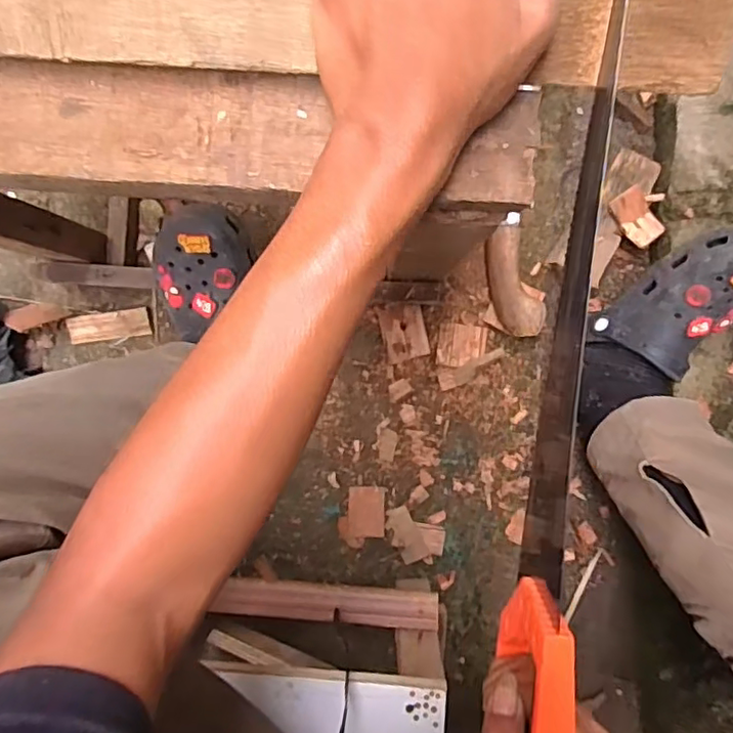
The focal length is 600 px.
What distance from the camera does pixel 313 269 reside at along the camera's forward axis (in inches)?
10.26

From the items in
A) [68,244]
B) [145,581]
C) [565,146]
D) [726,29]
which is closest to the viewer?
[145,581]

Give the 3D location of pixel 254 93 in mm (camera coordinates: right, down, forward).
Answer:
(-57, -138, 304)

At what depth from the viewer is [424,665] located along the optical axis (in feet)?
1.86

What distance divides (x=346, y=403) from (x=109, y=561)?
1.667ft

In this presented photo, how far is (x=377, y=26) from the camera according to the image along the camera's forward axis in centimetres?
25.3

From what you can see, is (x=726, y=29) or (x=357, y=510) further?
(x=357, y=510)

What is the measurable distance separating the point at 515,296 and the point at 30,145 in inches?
20.61

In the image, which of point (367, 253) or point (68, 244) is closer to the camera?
point (367, 253)

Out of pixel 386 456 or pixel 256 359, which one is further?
pixel 386 456

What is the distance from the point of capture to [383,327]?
735mm

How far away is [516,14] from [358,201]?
0.321ft

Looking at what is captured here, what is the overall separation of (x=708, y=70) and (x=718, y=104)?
1.550 feet

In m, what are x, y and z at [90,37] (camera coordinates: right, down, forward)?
(-0.129, -0.154, 0.282)

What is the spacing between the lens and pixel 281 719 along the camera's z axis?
0.53 metres

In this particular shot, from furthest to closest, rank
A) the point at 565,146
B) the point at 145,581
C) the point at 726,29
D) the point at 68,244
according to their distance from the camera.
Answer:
the point at 565,146 → the point at 68,244 → the point at 726,29 → the point at 145,581

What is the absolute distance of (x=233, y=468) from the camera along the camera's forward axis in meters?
0.26

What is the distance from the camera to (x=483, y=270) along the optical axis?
735 millimetres

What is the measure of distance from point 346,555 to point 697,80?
2.024 ft

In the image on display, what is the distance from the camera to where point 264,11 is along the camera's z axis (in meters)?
0.28

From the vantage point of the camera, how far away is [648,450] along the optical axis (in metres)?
0.57

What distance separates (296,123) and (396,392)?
18.44 inches

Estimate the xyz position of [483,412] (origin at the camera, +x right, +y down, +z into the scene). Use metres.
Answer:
(0.144, 0.056, 0.737)
